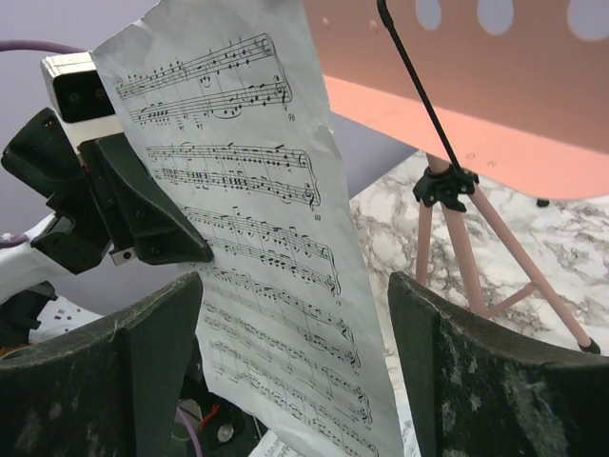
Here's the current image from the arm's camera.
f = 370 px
what is distance of the point at (43, 150) to the camera
Report lengths in mm. Roughly is fine. I'd estimate 310 mm.
Which is further off, the point at (501, 439) or the point at (19, 336)? It would be the point at (19, 336).
Next: the point at (91, 129) or the point at (125, 376), which is closer to the camera? The point at (125, 376), I think.
How far from the camera would you say the point at (108, 421) is? Report lengths in mm. Roughly is fine. 81 mm from the camera.
Is the point at (175, 230) less than 200 mm from the camera? (Y/N) N.
The point at (175, 230) to the point at (501, 439), how far? Report lengths in mm. Roughly is fine. Somewhere around 230 mm.
